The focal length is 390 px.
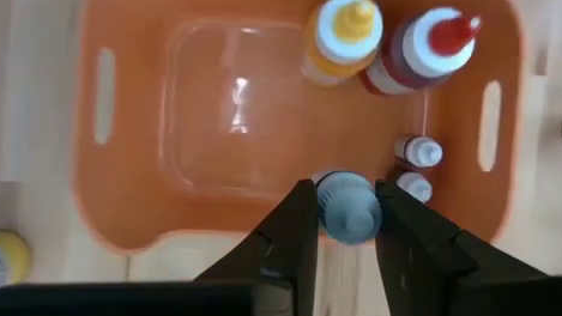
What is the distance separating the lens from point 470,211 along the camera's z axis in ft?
0.666

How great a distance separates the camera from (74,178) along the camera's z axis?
0.180 m

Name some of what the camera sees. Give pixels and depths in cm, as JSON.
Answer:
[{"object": "tray", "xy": [126, 102], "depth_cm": 21.7}, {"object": "yellow-capped bottle", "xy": [342, 36], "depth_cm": 15.4}, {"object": "pale cap", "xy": [348, 192], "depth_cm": 9.4}]

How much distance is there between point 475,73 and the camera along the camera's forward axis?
206 mm

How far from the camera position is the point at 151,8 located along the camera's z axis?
8.50 inches

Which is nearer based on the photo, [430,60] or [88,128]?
[430,60]

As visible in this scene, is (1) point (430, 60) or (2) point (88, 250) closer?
(1) point (430, 60)

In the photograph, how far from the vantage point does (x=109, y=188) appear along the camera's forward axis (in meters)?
0.201

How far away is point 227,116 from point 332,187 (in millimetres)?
169

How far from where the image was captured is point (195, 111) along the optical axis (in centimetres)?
25.5

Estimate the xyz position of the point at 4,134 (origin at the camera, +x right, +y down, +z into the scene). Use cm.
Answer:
(-17.3, -1.5, 25.9)

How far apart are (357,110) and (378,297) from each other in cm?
12.9

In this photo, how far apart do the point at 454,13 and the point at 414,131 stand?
0.112 m

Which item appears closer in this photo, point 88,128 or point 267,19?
point 88,128

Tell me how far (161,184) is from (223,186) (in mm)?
38

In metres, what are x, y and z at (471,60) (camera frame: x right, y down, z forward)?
(0.107, -0.055, 0.208)

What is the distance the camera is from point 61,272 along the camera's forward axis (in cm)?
26.7

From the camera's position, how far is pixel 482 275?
5.9 cm
